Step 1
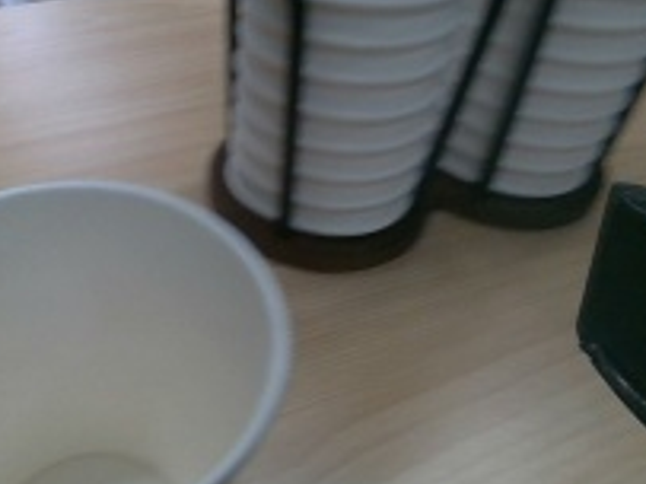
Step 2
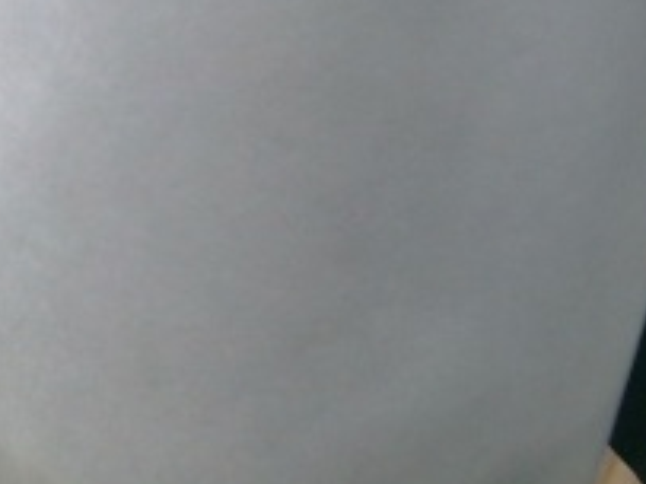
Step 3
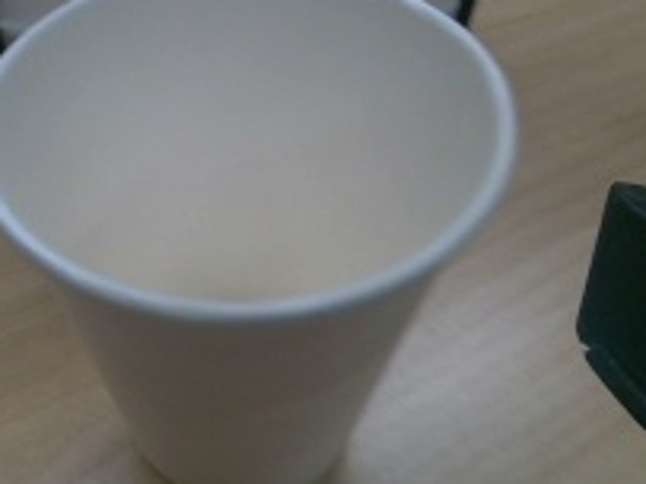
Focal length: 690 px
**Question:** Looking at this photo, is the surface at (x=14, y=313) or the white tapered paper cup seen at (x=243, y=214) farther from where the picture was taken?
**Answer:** surface at (x=14, y=313)

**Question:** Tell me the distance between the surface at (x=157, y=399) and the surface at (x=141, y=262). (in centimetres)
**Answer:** 4.9

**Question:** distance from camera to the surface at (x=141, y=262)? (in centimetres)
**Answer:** 15.9

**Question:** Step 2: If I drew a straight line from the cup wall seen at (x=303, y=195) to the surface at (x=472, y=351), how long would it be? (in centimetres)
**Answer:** 2.0

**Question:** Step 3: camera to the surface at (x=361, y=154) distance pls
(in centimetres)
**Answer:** 14.9

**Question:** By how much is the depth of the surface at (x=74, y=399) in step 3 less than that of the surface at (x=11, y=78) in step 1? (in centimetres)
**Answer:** 18.4

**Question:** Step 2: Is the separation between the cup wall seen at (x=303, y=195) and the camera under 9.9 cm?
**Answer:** yes

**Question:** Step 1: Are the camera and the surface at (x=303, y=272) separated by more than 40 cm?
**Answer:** no

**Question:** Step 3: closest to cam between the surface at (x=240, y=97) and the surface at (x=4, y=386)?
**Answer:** surface at (x=240, y=97)

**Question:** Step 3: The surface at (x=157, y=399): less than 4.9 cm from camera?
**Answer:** no

